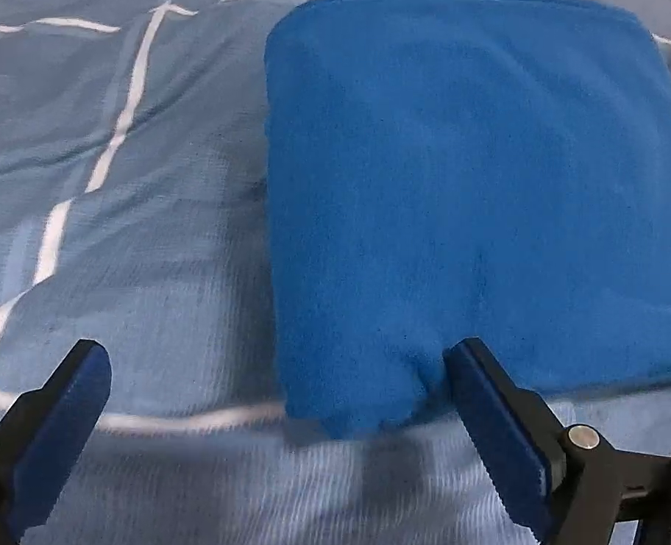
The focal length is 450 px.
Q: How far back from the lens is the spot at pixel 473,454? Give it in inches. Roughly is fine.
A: about 5 inches
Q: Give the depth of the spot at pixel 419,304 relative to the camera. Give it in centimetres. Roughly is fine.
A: about 12 centimetres
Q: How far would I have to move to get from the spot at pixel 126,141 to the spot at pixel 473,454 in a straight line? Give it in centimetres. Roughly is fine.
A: about 22 centimetres
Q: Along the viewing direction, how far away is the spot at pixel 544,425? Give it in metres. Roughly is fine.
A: about 0.08 metres
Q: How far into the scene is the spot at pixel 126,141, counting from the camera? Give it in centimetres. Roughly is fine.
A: about 22 centimetres
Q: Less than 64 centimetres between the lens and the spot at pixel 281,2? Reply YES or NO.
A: YES
